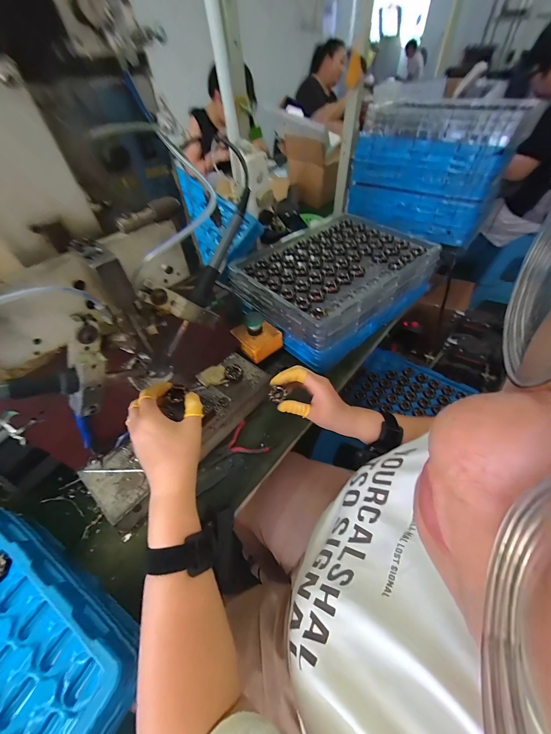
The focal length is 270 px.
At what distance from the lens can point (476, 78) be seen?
5.580ft

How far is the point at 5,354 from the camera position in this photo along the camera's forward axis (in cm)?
21.7

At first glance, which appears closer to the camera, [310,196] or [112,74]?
[112,74]

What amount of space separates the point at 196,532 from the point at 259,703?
0.279 metres

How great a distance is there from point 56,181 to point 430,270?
2.013ft

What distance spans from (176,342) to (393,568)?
301mm

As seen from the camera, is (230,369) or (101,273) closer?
(101,273)

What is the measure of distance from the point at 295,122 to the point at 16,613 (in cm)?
117.5

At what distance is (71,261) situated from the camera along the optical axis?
220 millimetres

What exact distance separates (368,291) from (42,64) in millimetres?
471

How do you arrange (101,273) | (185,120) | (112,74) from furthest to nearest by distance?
(185,120), (112,74), (101,273)

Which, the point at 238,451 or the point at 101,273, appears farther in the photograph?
the point at 238,451

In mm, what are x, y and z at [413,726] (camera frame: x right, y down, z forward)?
(72, 188, 142)

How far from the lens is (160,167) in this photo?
0.284 meters

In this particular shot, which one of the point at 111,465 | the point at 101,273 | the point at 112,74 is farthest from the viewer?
the point at 111,465

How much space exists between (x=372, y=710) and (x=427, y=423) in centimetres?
35.3

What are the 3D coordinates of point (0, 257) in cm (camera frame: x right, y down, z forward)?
(-23.3, -9.3, 22.9)

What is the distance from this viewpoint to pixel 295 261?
57.0 centimetres

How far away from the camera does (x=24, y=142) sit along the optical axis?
0.614 feet

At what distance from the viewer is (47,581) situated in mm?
280

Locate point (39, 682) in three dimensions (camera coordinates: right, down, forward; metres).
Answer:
(-0.214, 0.286, 0.246)

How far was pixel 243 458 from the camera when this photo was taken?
42.7 cm

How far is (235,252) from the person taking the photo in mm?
594
